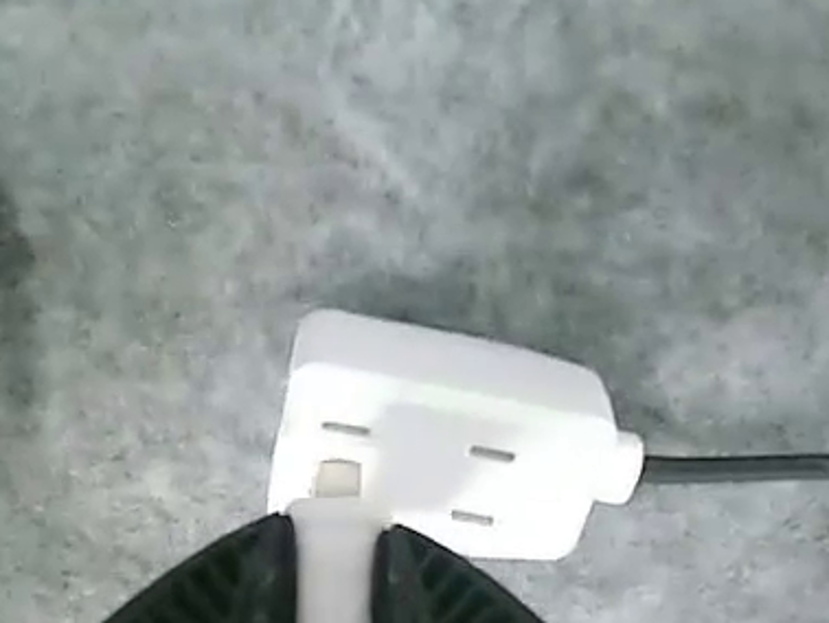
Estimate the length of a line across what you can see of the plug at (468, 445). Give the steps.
Physical size: about 5.5 cm
Opposite edges: (285, 405), (636, 483)
Size in pixels = sqrt((636 - 285)^2 + (483 - 405)^2) = 360 px
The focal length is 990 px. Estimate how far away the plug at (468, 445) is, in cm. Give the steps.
Depth = focal length * physical size / size in pixels = 990 * 5.5 / 360 = 15.1 cm
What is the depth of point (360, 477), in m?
0.144
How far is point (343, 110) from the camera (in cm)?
13.6
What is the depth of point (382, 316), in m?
0.153
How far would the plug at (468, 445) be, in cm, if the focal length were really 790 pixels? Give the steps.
Depth = focal length * physical size / size in pixels = 790 * 5.5 / 360 = 12.1 cm
